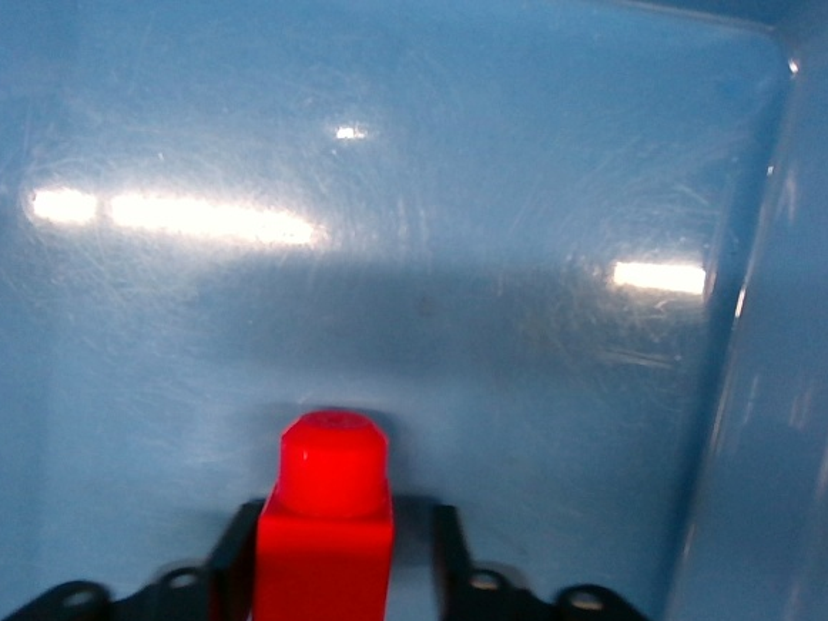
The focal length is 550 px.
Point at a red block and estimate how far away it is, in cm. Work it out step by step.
Location: (325, 527)
Endpoints: (258, 534), (391, 543)
Apparent size = sqrt((391 - 258)^2 + (543 - 534)^2) = 133 px
Physical size: about 3.0 cm
Distance = focal length * physical size / apparent size = 550 * 3.0 / 133 = 12.4 cm
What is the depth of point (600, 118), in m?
0.14
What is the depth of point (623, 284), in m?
0.15
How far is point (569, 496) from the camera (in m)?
0.16
